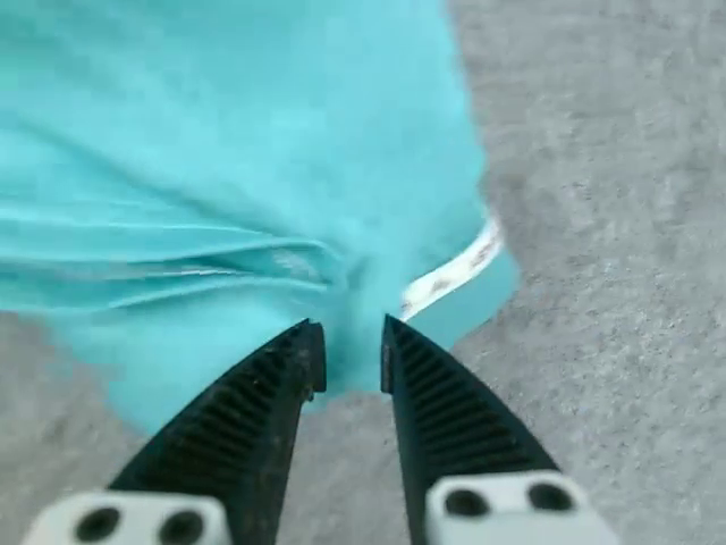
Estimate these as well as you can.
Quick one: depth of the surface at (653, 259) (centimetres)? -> approximately 21.1 cm
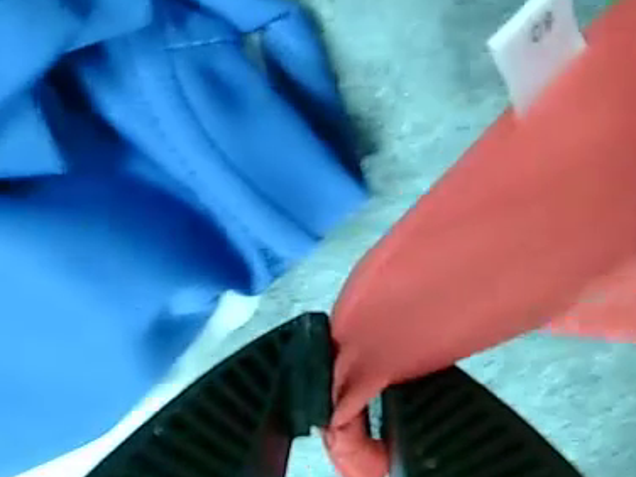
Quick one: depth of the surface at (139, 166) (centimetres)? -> approximately 15.8 cm
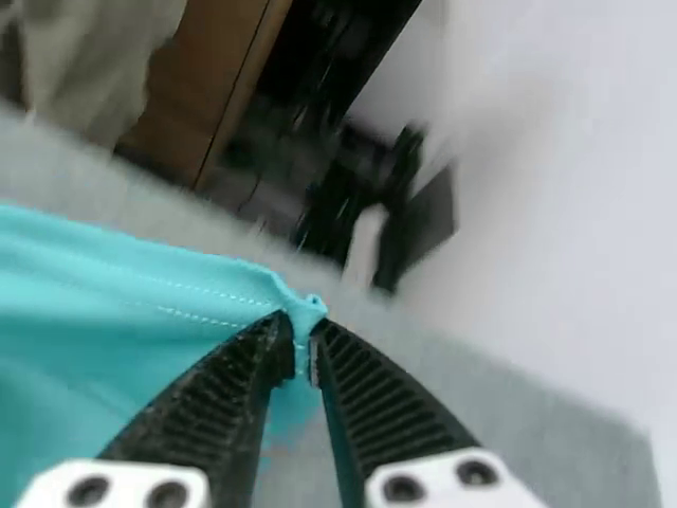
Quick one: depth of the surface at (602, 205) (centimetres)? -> approximately 66.9 cm
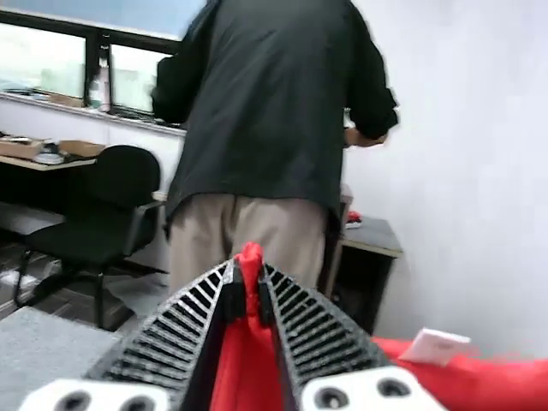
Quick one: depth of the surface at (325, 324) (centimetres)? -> approximately 10.1 cm
